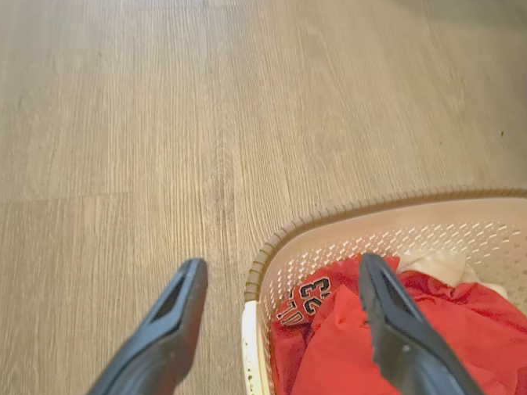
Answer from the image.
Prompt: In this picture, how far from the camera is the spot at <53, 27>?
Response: 60.2 centimetres

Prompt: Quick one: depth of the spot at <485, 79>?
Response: 56.6 centimetres

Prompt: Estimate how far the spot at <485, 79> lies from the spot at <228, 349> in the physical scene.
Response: 53.6 centimetres

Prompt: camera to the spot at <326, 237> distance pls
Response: 30.7 centimetres

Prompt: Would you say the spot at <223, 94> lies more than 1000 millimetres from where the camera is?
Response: no

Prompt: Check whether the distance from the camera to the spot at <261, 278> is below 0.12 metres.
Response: no

